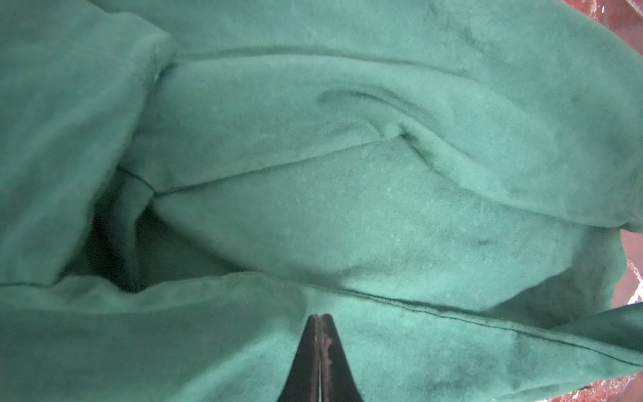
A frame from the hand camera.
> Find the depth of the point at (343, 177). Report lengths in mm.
125 millimetres
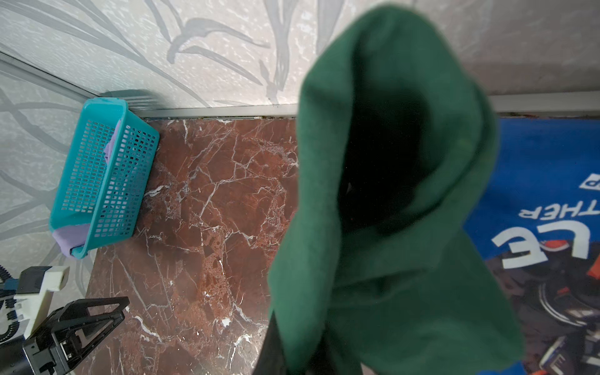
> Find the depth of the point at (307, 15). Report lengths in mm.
234 millimetres
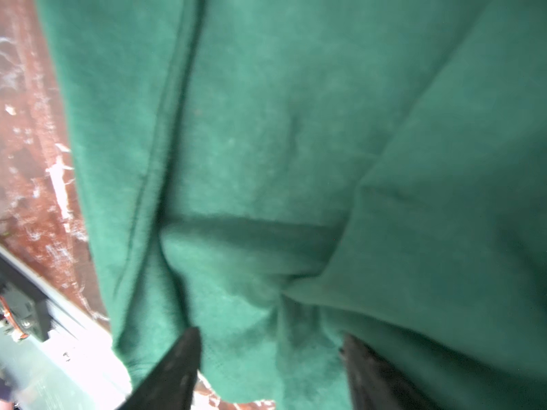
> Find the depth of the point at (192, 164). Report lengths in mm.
94 millimetres
